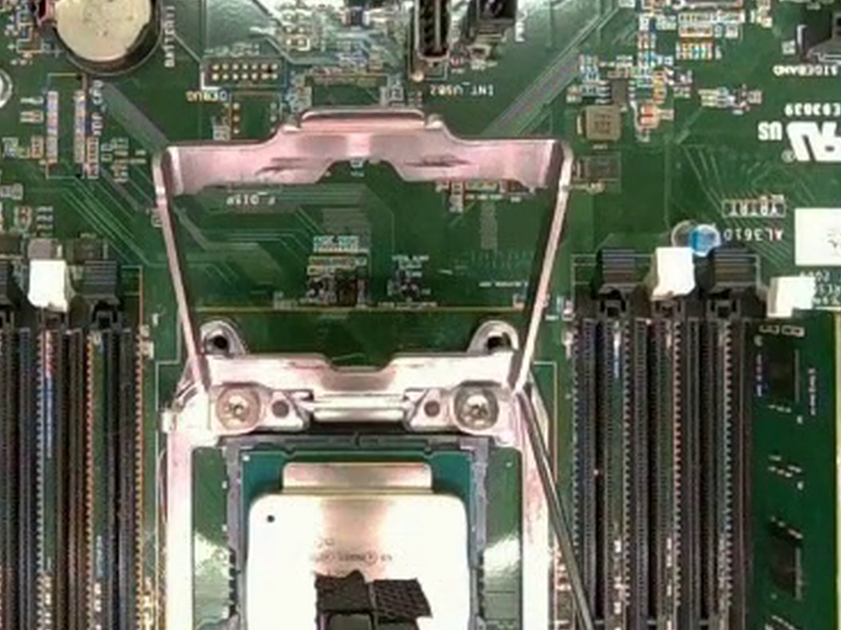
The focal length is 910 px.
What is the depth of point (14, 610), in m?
0.18
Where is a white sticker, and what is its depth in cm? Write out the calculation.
Position in the image: (826, 232)
Endpoints: (827, 209), (827, 266)
Size in the image = 266 − 209 = 57 px
Physical size ≈ 1.1 cm
Distance from the camera = focal length × physical size ÷ size in the image = 910 × 1.1 ÷ 57 = 17.6 cm
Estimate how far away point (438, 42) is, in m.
0.17
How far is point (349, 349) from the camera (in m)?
0.18
